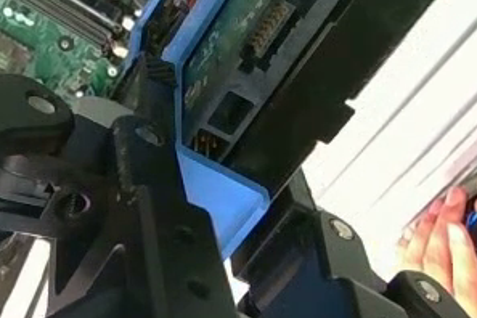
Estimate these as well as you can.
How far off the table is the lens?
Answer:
44.2 cm
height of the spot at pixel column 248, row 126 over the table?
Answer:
33.1 cm
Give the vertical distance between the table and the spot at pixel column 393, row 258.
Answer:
0.0 cm
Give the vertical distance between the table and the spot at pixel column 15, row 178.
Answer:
35.4 cm
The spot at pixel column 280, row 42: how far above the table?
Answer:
33.0 cm
